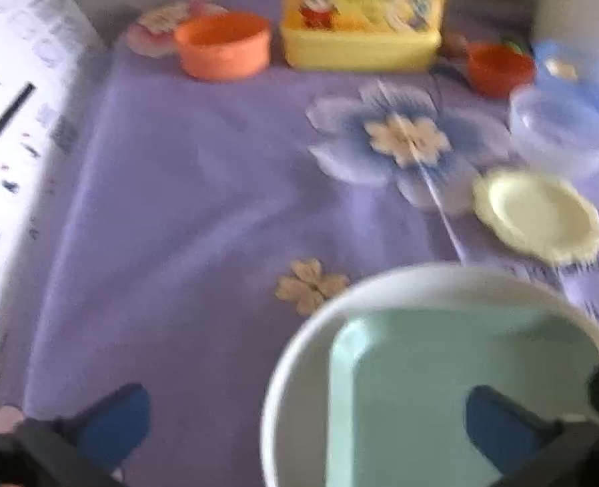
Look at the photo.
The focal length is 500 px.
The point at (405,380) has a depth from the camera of 8.9 in.
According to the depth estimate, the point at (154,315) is 10.5 in from the camera.
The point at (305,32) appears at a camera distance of 16.7 in.
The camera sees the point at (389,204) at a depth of 12.8 in.
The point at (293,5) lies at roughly 16.1 in from the camera.
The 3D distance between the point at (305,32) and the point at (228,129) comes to 4.9 in.
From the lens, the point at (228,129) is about 15.2 in away.
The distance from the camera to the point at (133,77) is 17.5 in.
